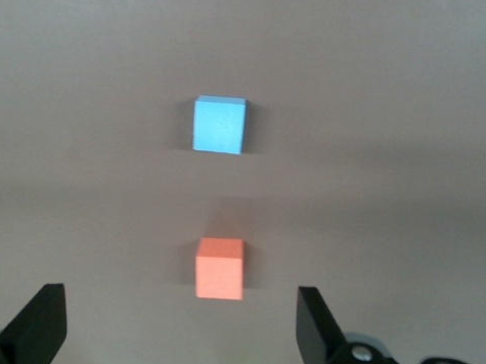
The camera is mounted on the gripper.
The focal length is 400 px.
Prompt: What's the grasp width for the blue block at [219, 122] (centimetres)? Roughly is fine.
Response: 6 cm

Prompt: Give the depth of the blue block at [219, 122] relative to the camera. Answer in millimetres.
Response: 483 mm

